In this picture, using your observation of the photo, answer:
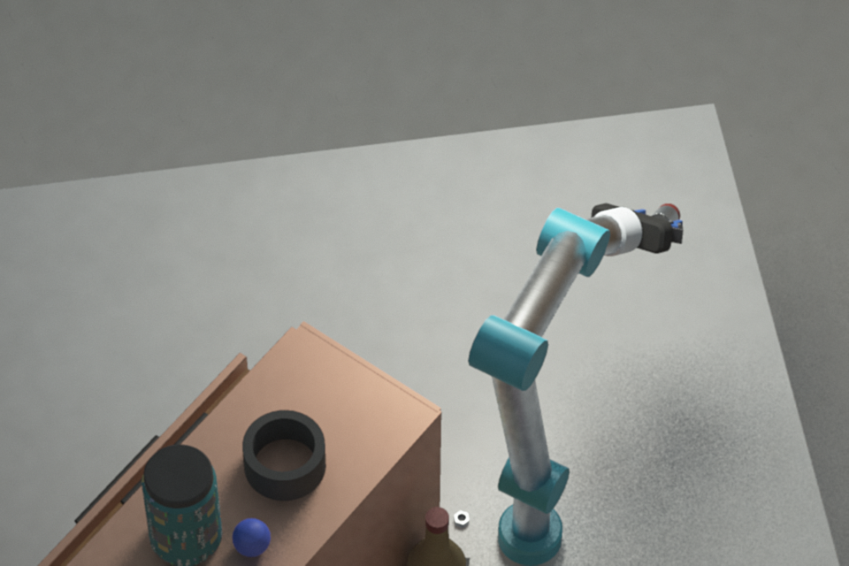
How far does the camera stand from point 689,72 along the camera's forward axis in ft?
18.494

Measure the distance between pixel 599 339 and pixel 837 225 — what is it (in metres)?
1.328

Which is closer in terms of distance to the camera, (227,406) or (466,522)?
(227,406)

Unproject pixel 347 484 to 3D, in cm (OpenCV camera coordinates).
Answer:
(-9.4, 24.5, 356.7)

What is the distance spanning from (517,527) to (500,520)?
1.81 inches

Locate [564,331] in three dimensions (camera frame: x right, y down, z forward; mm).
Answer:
(202, 69, 4224)

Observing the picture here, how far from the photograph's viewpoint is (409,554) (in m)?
3.790

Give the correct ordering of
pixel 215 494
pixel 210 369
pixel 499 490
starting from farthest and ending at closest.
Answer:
pixel 210 369 → pixel 499 490 → pixel 215 494

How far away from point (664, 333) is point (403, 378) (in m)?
0.384

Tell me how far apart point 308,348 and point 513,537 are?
48.4cm

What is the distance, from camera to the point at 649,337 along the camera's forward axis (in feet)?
13.840

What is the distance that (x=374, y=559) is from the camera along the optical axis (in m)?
3.704

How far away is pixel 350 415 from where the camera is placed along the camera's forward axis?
142.68 inches

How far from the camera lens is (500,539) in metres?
3.992

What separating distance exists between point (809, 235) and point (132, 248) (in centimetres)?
159.1

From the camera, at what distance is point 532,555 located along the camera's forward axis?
13.038 feet

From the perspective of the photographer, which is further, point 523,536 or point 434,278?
point 434,278

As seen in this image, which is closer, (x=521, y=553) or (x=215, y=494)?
(x=215, y=494)

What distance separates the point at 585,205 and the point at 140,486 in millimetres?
995

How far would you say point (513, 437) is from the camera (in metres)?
3.692

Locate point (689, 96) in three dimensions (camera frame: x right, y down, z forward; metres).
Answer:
(0.506, -0.356, 5.602)

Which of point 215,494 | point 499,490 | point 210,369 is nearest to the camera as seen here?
point 215,494

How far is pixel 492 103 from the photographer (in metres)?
5.590
